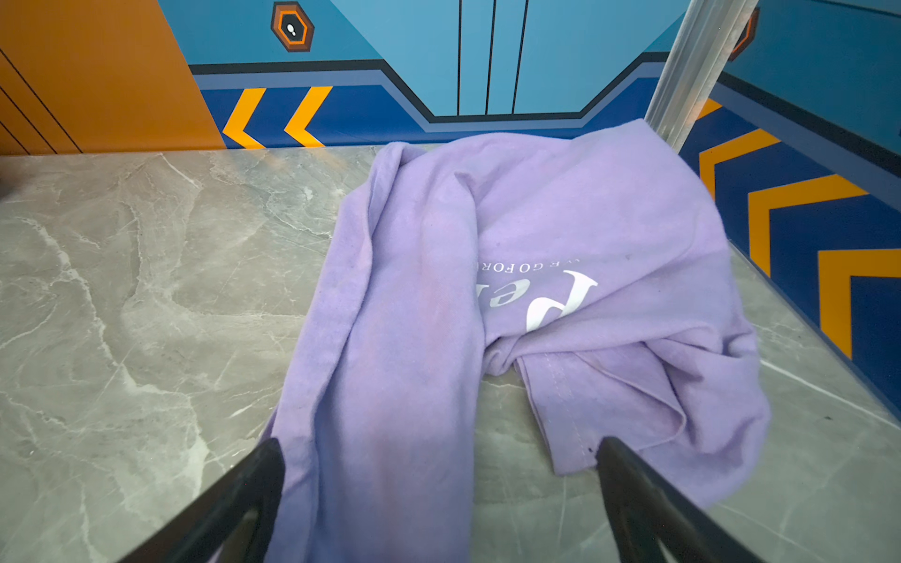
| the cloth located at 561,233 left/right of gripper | Right |
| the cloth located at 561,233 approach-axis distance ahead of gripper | 16 centimeters |
